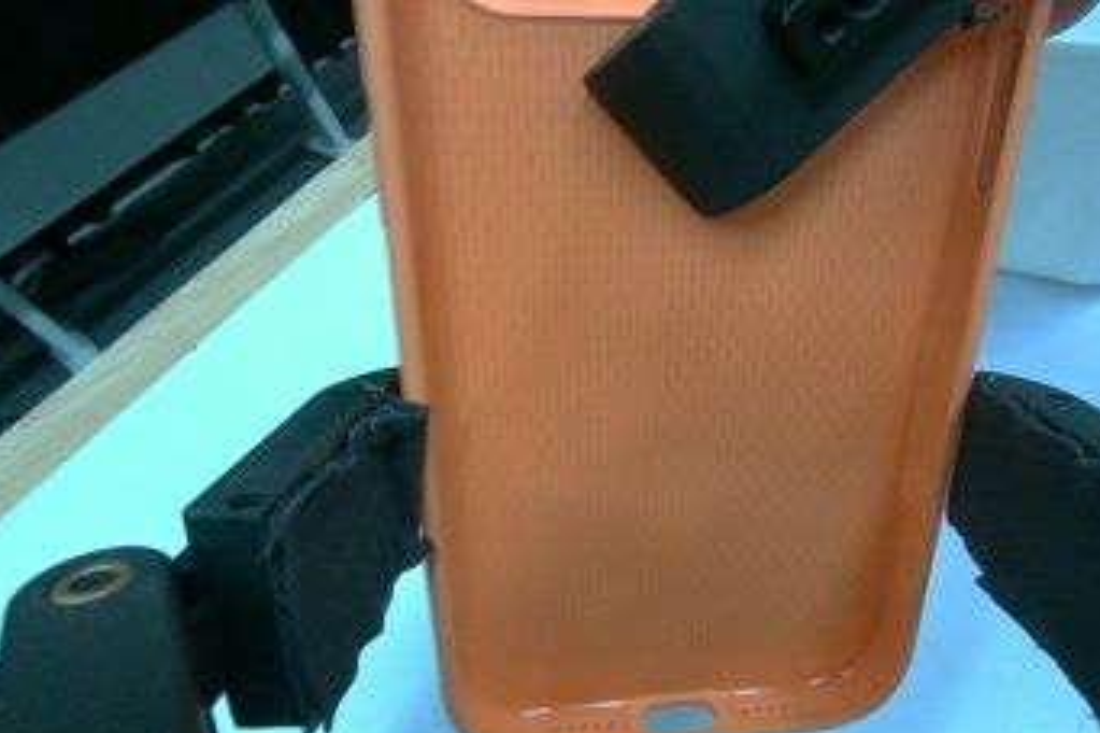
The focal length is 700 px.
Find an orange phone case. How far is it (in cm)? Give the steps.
Location: (685, 372)
Edges: (404, 377), (966, 377)
Size in the image = 966 - 404 = 562 px
Real size ≈ 7.0 cm
Distance from the camera = focal length × real size / size in the image = 700 × 7.0 / 562 = 8.7 cm
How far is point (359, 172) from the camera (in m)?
0.466
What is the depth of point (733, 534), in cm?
10.0
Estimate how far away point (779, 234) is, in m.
0.086
